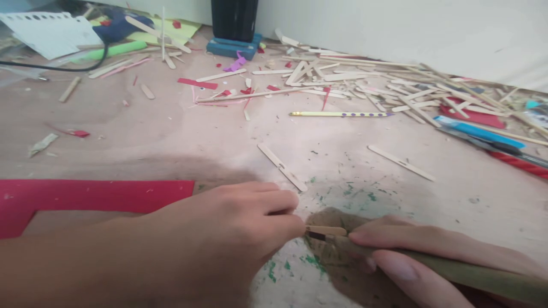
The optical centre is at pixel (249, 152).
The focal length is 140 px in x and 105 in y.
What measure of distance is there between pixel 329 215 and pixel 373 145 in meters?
0.14

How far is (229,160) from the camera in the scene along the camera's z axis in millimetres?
170

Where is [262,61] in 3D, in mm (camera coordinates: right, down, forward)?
(25, -229, 262)

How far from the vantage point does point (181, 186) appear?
15.2 cm

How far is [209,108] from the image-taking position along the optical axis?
20.5 cm

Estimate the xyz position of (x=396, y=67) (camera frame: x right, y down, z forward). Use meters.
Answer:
(0.300, -0.230, 0.281)

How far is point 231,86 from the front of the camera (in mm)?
227

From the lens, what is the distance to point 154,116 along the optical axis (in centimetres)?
19.1

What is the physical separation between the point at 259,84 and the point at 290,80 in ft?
0.18

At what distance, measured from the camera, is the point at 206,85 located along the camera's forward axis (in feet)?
0.73

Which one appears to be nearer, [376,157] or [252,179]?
[252,179]

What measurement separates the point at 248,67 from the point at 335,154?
0.806ft

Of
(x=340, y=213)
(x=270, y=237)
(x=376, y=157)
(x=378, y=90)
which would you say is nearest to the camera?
(x=270, y=237)

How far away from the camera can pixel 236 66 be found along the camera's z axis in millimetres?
244

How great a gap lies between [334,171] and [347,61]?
11.77 inches

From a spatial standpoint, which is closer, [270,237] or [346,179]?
[270,237]

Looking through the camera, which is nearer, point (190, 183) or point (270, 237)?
point (270, 237)

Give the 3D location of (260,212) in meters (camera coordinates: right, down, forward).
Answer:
(0.007, 0.052, 0.092)

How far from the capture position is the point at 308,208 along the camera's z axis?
0.15m

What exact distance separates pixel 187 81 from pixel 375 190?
336 mm

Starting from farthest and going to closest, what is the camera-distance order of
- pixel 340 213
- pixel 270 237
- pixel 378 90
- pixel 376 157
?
pixel 378 90 > pixel 376 157 > pixel 340 213 > pixel 270 237

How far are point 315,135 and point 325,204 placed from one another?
116 mm

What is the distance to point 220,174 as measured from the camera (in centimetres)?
16.2
